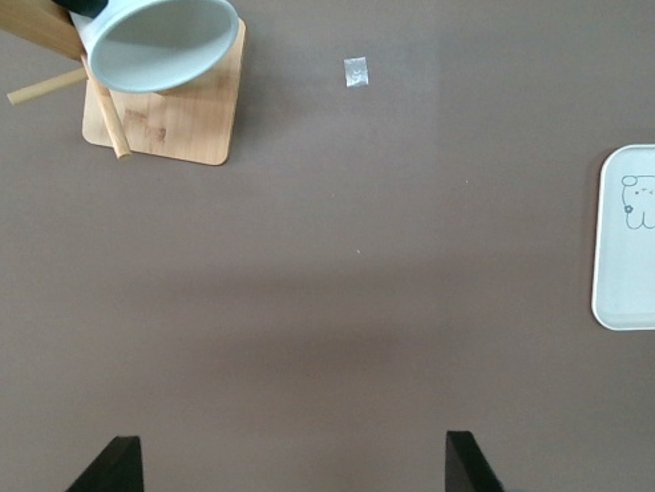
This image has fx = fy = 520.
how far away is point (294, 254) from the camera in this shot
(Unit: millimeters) Depth: 598 mm.
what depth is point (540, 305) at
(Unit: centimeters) 61.4 cm, roughly.
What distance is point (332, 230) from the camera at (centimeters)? Around 59.5 cm.
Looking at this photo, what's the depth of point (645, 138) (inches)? I'd estimate 23.1 in.
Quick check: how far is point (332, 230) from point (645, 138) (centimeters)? Somewhere around 37.4 cm.
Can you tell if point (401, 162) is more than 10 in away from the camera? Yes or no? yes
